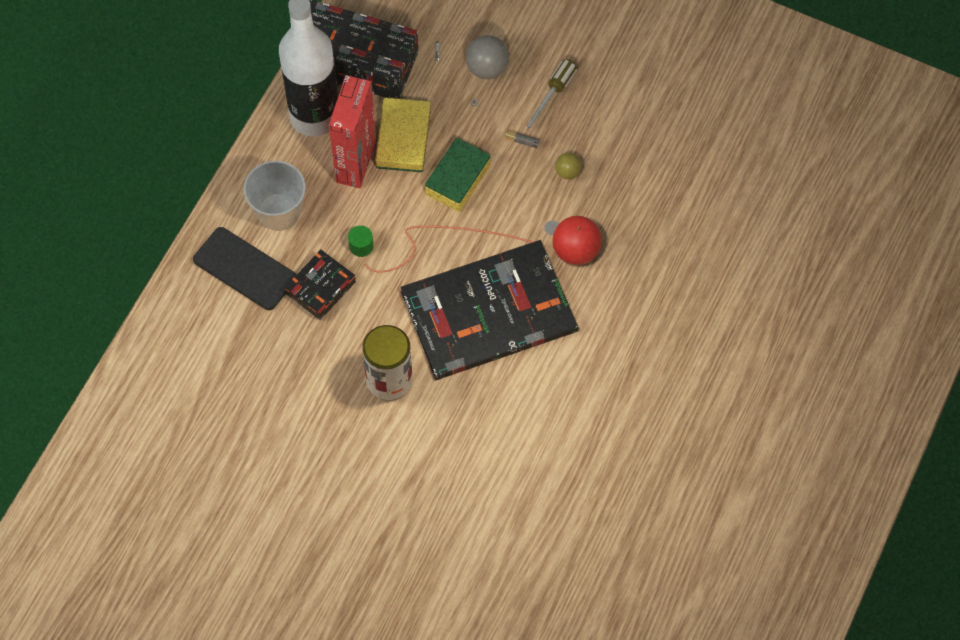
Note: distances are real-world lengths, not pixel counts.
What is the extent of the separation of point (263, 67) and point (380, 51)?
2.883 ft

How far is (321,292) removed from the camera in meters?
2.87

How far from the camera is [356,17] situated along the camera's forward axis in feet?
9.87

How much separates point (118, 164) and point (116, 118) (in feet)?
0.33

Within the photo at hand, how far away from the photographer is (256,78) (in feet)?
12.49

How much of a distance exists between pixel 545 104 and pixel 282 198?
42.0cm

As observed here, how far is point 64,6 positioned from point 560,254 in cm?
144.8

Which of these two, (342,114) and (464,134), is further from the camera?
(464,134)

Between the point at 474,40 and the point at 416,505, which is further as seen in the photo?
the point at 474,40

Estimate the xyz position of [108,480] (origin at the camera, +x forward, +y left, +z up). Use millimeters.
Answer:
(2776, 516, -223)

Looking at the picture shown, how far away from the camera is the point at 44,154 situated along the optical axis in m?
3.74

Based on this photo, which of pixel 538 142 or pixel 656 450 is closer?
pixel 656 450

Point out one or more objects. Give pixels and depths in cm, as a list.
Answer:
- book (488, 309): 286.6 cm
- can (387, 362): 271.8 cm

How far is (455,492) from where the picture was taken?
2772 millimetres

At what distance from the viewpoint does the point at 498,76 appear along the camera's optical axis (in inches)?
118.79

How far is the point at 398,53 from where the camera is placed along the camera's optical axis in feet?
9.79

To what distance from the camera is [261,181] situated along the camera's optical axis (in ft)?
9.57

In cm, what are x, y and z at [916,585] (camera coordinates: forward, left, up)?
(341.0, -74.5, -45.3)
